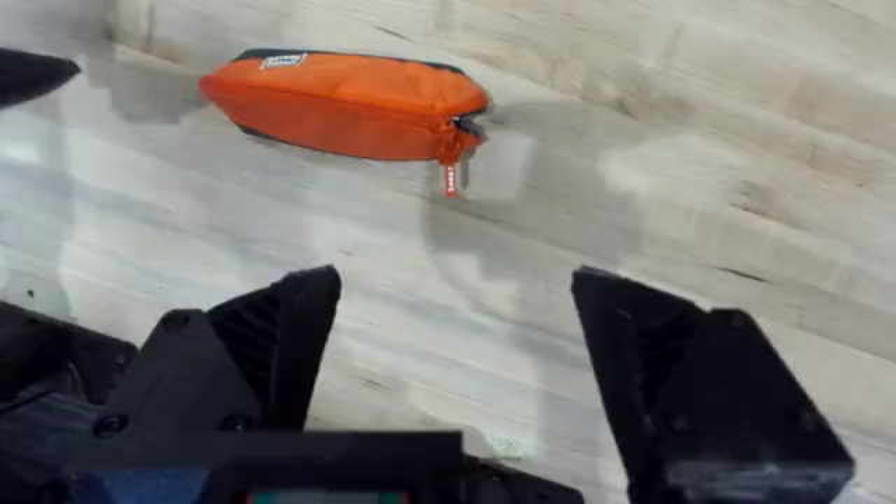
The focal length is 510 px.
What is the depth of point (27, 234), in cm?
51.4
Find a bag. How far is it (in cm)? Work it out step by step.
Pixel: (343, 102)
Opposite edges: (229, 61), (483, 141)
Apparent size = sqrt((483 - 229)^2 + (141 - 61)^2) = 266 px
Physical size: about 21.7 cm
Depth = focal length * physical size / apparent size = 510 * 21.7 / 266 = 41.6 cm
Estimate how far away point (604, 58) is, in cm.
46.1
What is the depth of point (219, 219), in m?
0.504
